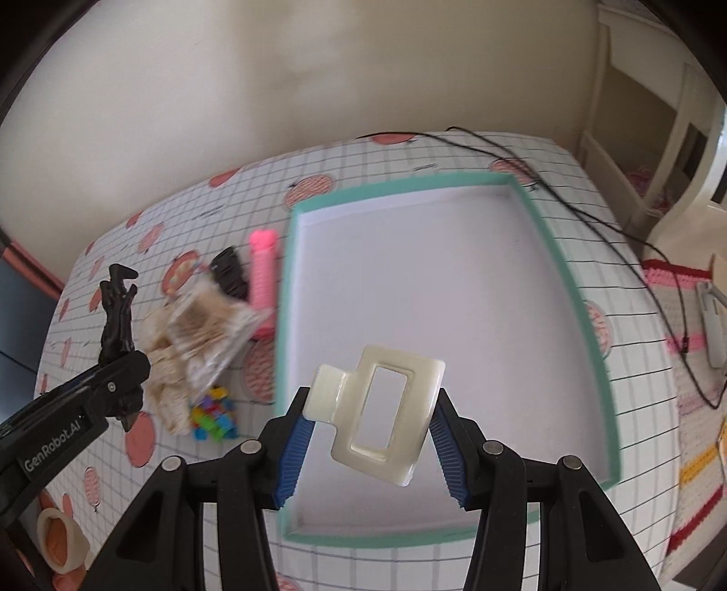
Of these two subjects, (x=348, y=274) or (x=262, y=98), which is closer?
(x=348, y=274)

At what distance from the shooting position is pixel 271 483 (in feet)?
0.212

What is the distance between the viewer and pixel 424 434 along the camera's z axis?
0.093 m

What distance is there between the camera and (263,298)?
0.220 m

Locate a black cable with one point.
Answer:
[591, 220]

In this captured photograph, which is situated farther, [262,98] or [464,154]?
[262,98]

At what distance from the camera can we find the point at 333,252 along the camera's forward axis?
0.253 meters

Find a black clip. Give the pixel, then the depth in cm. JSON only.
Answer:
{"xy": [229, 270], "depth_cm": 24.4}

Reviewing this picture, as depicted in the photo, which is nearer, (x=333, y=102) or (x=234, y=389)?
(x=234, y=389)

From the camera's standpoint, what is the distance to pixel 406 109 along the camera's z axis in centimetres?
35.3

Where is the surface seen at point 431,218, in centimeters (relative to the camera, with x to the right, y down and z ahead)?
(6.1, -9.7, 24.9)

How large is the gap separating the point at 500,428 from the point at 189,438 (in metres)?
0.259

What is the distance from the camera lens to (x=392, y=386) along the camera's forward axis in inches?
7.52

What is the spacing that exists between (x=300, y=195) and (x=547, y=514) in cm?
35.8

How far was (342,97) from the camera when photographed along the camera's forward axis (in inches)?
13.31

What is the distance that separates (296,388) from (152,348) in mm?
145

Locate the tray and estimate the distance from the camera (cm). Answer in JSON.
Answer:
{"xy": [581, 314], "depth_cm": 16.3}

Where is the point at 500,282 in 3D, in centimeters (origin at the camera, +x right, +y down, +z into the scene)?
(10.9, -3.1, 20.9)

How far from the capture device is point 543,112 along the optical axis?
0.991ft

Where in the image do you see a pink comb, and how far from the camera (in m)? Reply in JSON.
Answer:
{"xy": [264, 267], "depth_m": 0.232}

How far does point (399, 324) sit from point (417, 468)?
10.6cm
